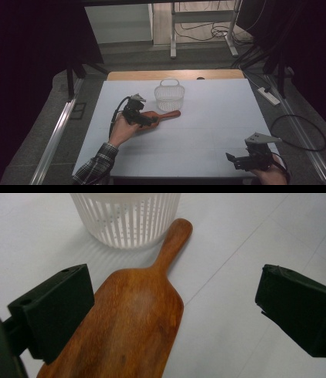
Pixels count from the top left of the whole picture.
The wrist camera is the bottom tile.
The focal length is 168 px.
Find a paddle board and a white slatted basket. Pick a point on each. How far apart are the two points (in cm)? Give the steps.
Paddle board: pixel (134, 320), depth: about 13.8 cm
White slatted basket: pixel (125, 219), depth: about 15.3 cm
Gap in the image plane: about 9.0 cm
Depth gap = 15.3 - 13.8 = 1.5 cm
Straight-line distance = sqrt(gap in the image plane^2 + depth gap^2) = sqrt(9.0^2 + 1.5^2) = 9.1 cm
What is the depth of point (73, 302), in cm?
7.4
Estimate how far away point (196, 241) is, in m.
0.235
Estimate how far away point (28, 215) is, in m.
0.208
